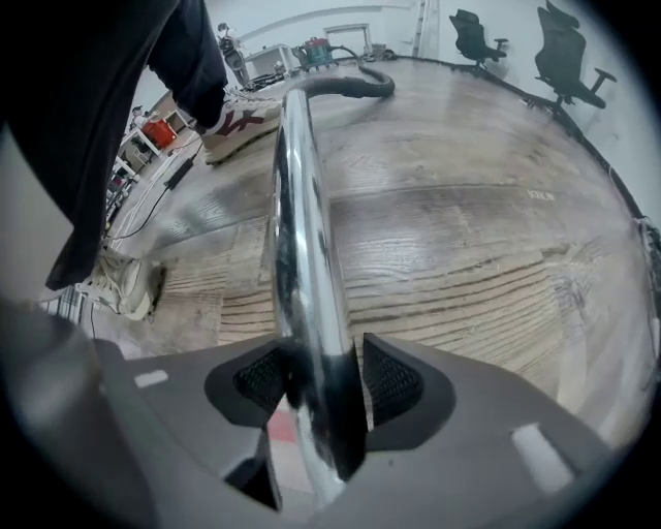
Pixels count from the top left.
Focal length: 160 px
Tell me if the tube at [301, 238] is nearer to the camera than 2 inches. Answer: No.
